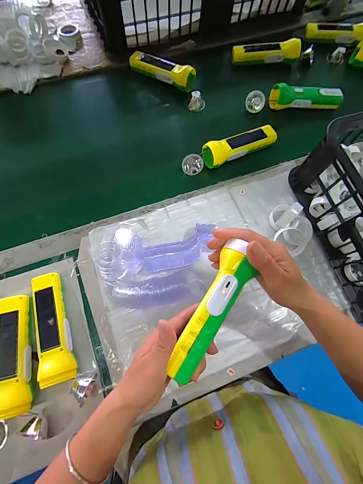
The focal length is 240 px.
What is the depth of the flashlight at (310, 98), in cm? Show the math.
Edge pixels: (268, 97), (343, 96)
True size: about 17.3 cm
Size in pixels = sqrt((343 - 268)^2 + (97 - 96)^2) = 75 px
Depth = focal length * true size / size in pixels = 240 * 17.3 / 75 = 55.4 cm
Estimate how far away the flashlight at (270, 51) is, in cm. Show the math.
Edge pixels: (231, 58), (301, 49)
True size: about 17.6 cm
Size in pixels = sqrt((301 - 231)^2 + (58 - 49)^2) = 71 px
Depth = focal length * true size / size in pixels = 240 * 17.6 / 71 = 59.5 cm
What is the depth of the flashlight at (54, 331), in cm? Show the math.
Edge pixels: (49, 272), (57, 384)
True size: about 17.5 cm
Size in pixels = sqrt((57 - 49)^2 + (384 - 272)^2) = 112 px
Depth = focal length * true size / size in pixels = 240 * 17.5 / 112 = 37.5 cm
